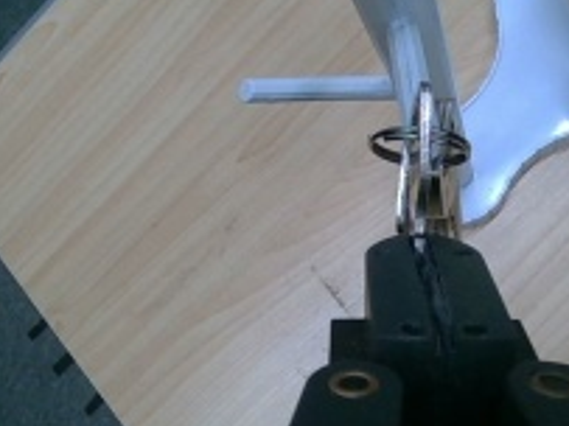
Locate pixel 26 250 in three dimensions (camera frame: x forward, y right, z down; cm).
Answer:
(41.6, -16.6, 2.6)

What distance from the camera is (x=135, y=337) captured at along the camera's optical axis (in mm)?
377

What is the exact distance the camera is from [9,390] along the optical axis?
115.8cm

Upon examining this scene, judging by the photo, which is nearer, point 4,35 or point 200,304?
point 200,304

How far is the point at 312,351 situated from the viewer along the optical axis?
0.34 m

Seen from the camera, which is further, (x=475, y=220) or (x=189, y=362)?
(x=189, y=362)

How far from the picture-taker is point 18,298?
1.19 m

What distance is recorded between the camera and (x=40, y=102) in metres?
0.43

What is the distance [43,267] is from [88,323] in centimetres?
5.0

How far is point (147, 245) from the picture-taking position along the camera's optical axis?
1.267ft

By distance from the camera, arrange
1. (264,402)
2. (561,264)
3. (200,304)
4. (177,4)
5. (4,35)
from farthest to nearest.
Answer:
(4,35)
(177,4)
(200,304)
(264,402)
(561,264)

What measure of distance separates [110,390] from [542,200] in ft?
0.90

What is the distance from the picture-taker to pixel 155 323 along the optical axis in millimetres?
374

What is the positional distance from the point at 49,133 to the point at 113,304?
0.413ft

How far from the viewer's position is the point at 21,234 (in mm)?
420

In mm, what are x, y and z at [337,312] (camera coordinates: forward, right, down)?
(336, 30, 56)

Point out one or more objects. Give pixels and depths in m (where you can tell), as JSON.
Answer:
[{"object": "key ring", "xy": [421, 149]}, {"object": "peg", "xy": [318, 88], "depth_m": 0.194}]

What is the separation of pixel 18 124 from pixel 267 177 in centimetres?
18.6
